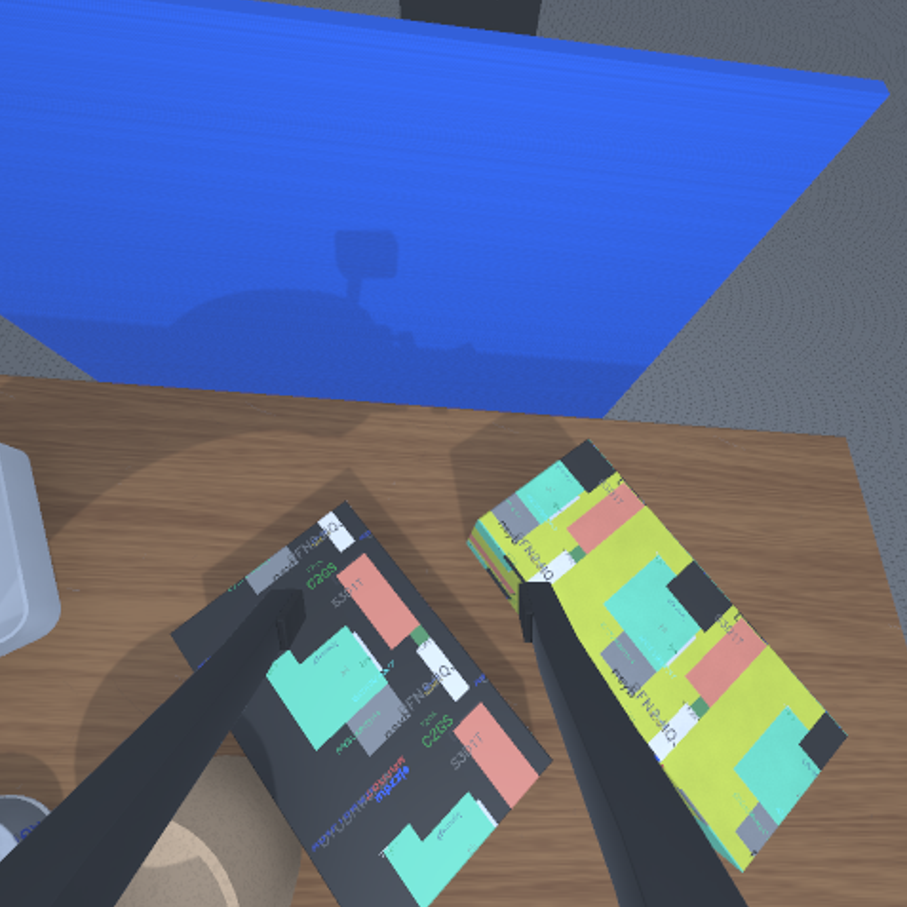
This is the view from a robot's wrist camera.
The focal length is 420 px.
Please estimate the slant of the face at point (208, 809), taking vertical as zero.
2 deg
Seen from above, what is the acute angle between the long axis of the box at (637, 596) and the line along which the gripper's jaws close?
55 deg
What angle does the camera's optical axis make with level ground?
70 deg
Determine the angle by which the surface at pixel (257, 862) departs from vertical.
2 deg
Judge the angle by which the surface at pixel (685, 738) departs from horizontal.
0 deg
